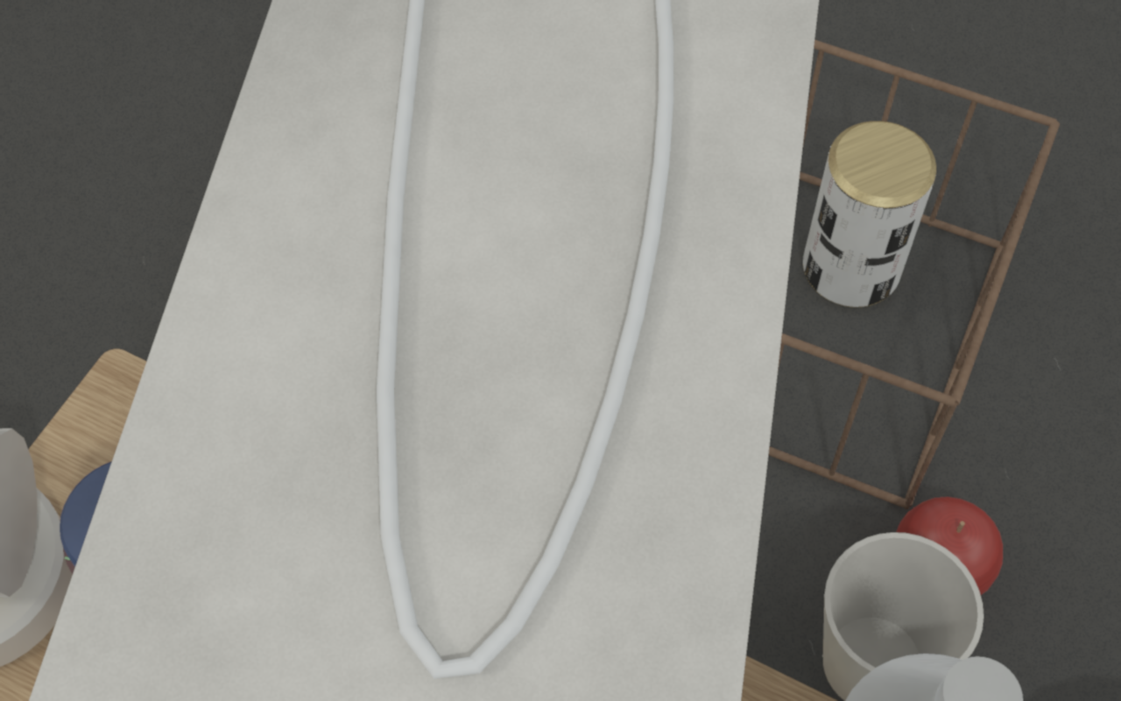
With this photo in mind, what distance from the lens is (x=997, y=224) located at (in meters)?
1.083

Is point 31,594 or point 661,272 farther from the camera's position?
point 31,594

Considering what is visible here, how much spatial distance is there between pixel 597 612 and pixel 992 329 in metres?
0.744

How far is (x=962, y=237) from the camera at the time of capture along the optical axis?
1.078 meters

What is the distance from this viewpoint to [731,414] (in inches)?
14.99

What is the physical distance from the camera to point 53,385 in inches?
39.99

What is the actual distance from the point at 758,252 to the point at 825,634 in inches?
20.07

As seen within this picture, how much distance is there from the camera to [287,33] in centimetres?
44.2

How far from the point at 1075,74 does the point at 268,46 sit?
856mm

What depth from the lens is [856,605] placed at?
91.8cm

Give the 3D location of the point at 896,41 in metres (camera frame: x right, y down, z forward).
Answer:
(0.250, -0.230, 1.167)

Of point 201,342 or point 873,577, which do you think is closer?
point 201,342

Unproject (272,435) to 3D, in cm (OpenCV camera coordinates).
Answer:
(-6.9, 2.1, 37.7)

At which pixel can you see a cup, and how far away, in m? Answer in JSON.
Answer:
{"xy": [896, 606], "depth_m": 0.918}

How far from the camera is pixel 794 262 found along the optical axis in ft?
3.499

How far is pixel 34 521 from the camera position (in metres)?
0.903

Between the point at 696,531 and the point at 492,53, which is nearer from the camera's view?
the point at 696,531

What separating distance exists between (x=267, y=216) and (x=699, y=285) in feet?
0.374
